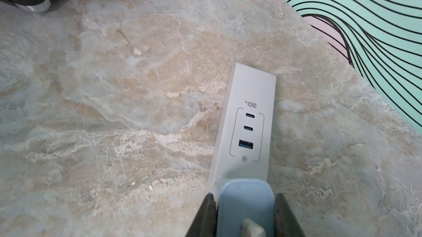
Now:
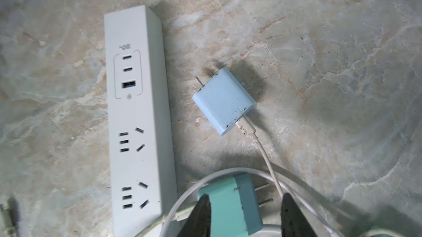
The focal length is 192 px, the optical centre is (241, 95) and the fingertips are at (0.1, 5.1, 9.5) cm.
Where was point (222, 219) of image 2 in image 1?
out of view
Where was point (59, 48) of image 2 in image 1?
[155, 67]
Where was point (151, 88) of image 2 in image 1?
[268, 160]
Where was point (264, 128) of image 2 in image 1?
out of view
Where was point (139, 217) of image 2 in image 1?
out of view
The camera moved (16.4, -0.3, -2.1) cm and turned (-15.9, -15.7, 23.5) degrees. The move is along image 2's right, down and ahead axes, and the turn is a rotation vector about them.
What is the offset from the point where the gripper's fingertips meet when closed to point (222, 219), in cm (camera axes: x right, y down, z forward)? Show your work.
In image 1: out of view, so can't triangulate
Depth by eye ≈ 15.6 cm
Right of the camera ≈ -1.5 cm
Down from the camera ≈ 9.4 cm
Offset = (right, down, depth) - fingertips = (-1.5, 9.4, 15.6) - (0.1, 5.1, 9.5) = (-1.6, 4.3, 6.1) cm
Is that point where the fingertips would close? no
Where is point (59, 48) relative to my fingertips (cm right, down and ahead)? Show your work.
In image 1: (155, 67)
Lens distortion: small
With the camera's turn undone = (155, 67) rotated by (15.9, 15.7, -23.5) degrees = (194, 42)
Shift in x = 194 - 59 = 135 px
Pixels from centre = 194 - 241 = -47 px
Depth = (focal length · move right - pixels from centre · move ahead) / shift = (192 · 16.4 - (-47) · (-2.1)) / 135 = (3148.8 - 98.7) / 135 = 3050.1 / 135 = 22.6 cm
Right of the camera ≈ -21.6 cm
Down from the camera ≈ -5.2 cm
Offset = (right, down, depth) - fingertips = (-21.6, -5.2, 22.6) - (0.1, 5.1, 9.5) = (-21.7, -10.3, 13.1) cm
Is that point where the fingertips would close? no
